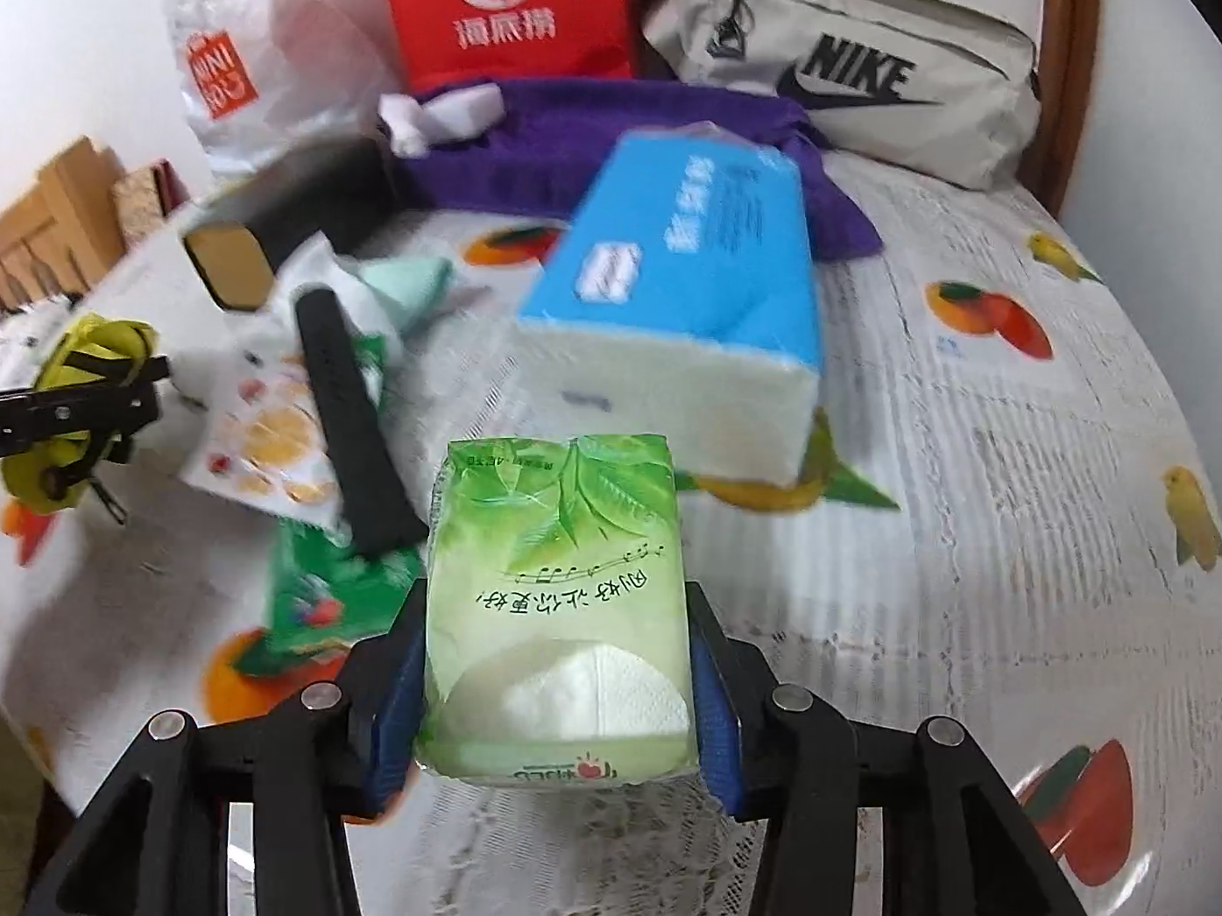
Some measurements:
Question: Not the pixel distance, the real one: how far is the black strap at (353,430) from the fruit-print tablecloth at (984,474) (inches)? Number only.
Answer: 9.2

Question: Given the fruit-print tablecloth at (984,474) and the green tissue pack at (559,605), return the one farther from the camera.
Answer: fruit-print tablecloth

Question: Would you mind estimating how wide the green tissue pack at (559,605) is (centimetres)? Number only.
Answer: 4.9

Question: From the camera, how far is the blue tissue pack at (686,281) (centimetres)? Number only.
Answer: 14.5

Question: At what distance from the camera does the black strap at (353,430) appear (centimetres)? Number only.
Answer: 17.7

